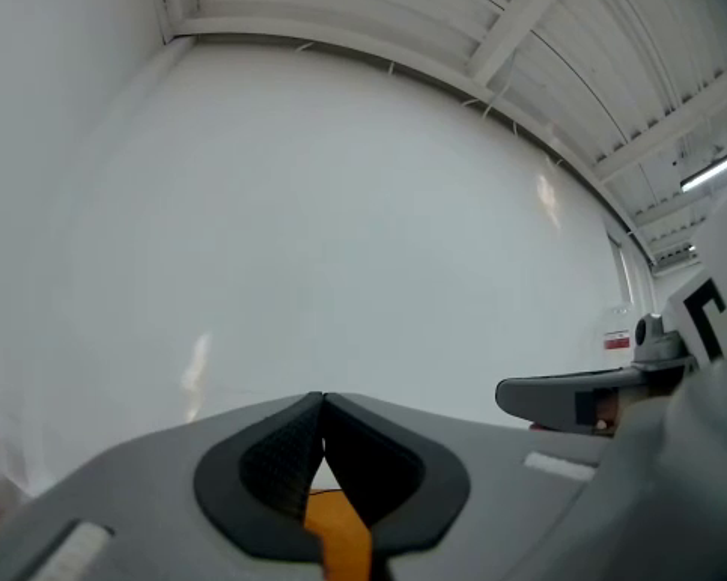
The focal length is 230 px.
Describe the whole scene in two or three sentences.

The view looks up at a large, glossy white wall beneath a pale ceiling with beams and a lit strip light. Dark gripper fingers meet at the bottom of the frame, with something orange showing between them. At the right is another grey device, near a black-and-white marker pattern.

Which is more close to camera, pixel 369,321 or pixel 477,190? Return JSON.

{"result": "pixel 369,321"}

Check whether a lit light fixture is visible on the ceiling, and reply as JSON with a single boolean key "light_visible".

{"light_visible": true}

Where along the depth axis is pixel 231,387, counting from the camera in metres? Return JSON.

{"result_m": 0.543}

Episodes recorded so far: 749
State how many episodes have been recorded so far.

749 episodes

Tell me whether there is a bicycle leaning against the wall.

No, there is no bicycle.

What is the distance between the camera and the white wall located at 324,203 in metres? Return JSON.

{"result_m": 0.776}

What is the distance between the camera and pixel 229,203 in metres? Return JSON.

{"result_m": 0.651}

